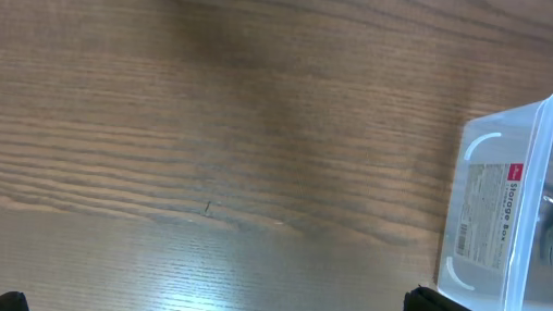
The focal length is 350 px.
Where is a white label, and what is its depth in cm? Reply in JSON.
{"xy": [493, 183], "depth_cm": 26.6}
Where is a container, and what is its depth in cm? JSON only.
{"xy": [503, 278], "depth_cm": 23.9}
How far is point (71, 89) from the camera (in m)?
0.308
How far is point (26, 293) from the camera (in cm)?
31.4
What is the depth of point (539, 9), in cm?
32.0
